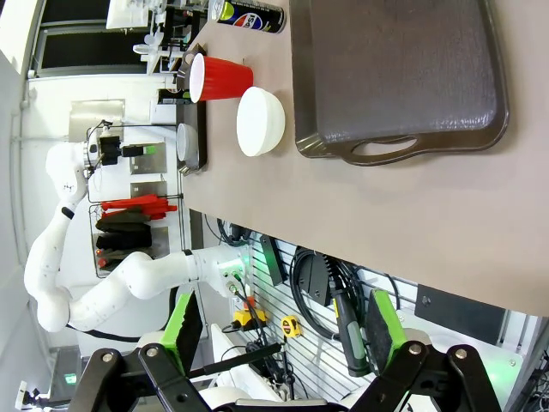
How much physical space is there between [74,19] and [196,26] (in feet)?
6.550

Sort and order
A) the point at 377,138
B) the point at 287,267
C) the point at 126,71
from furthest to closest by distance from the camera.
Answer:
the point at 126,71 > the point at 287,267 > the point at 377,138

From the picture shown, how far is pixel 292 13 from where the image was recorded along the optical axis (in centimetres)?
39.1

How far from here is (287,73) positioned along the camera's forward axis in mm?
467

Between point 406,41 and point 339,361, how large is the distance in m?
0.634

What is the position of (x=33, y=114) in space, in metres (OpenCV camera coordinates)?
(-3.127, -1.252, 2.962)

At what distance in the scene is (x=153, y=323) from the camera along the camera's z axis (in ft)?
13.495

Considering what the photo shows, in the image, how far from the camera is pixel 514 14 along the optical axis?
0.165 metres

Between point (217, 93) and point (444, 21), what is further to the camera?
point (217, 93)

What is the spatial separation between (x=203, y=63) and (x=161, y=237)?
4088mm

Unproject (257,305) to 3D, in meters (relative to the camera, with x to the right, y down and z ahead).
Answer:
(-0.069, 0.304, 0.993)

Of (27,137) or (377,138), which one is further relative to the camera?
(27,137)

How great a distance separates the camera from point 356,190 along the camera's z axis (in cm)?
36.9

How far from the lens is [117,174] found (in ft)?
12.709

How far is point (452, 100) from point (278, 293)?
726mm

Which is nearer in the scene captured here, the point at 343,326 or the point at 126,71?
the point at 343,326

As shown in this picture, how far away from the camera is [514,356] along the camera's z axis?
298 mm

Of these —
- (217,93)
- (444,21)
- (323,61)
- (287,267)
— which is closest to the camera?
(444,21)

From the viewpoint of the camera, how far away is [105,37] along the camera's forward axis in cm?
328.3

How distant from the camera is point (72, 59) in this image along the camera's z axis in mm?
3134

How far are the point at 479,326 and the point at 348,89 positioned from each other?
0.363 meters

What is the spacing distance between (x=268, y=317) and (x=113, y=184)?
3.754m

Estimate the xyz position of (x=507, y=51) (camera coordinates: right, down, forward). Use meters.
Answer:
(0.189, -0.133, 0.182)
